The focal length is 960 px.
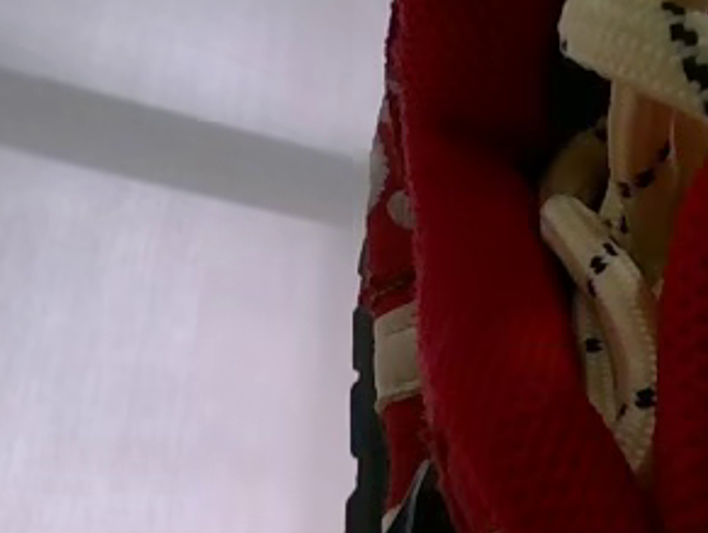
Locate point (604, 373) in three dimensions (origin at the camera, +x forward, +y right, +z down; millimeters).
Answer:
(63, 17, 7)

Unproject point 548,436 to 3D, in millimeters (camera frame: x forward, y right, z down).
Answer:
(59, 12, 11)

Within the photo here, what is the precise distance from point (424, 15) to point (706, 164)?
0.03 meters

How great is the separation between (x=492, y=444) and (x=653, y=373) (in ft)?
0.04

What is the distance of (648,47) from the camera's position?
6.2 centimetres

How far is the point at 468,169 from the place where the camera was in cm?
7.6

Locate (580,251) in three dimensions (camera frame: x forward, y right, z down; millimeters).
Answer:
(69, 16, -1)

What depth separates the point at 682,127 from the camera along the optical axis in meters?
0.07

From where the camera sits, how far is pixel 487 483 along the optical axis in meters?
0.06

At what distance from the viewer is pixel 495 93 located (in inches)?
3.03

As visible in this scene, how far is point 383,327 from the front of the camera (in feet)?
0.33

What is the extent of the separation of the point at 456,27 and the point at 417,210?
15 mm

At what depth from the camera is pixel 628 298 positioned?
6.4 cm

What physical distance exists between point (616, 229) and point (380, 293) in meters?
0.04

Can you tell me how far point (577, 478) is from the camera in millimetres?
57

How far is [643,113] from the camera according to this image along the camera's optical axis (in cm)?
6.7
